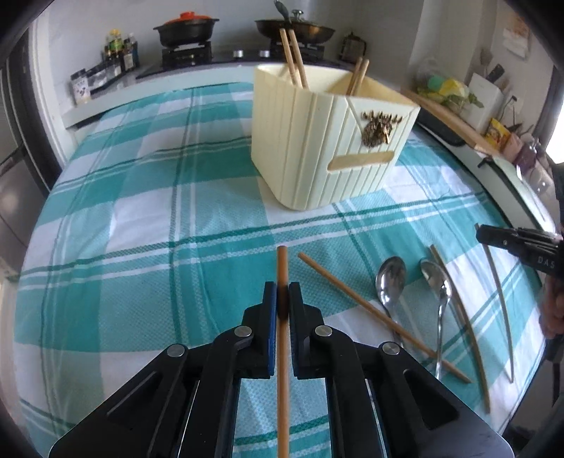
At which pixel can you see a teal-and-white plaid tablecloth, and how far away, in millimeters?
(140, 218), 197 millimeters

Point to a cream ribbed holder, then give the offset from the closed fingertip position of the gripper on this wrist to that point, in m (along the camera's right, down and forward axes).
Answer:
(317, 148), offset (0.030, -0.103, 0.033)

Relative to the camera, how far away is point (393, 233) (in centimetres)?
22.0

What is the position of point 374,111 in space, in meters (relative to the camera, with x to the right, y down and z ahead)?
(0.079, -0.102, 0.149)

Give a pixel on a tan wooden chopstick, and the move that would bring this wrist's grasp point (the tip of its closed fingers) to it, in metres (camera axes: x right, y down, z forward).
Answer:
[282,267], offset (0.002, -0.014, 0.000)

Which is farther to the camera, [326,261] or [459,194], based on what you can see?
[459,194]

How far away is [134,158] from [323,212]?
282mm

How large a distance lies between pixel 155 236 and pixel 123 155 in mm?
198

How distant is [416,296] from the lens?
0.578ft

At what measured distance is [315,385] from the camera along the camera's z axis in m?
0.126

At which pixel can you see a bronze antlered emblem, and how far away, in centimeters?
[379, 127], 16.5 centimeters

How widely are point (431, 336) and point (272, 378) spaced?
14.8cm

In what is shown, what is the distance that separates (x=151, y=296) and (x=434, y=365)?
25.6cm

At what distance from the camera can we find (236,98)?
1.348ft

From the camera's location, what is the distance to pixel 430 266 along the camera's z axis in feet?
0.630

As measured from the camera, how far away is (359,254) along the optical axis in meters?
0.198

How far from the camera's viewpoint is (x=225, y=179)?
24.2 centimetres

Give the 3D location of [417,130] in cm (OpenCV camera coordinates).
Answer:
(36.5, -27.2, 44.6)

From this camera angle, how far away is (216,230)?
199mm

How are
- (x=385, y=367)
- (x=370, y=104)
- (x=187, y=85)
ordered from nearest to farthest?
(x=385, y=367), (x=370, y=104), (x=187, y=85)

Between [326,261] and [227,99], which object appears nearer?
[326,261]
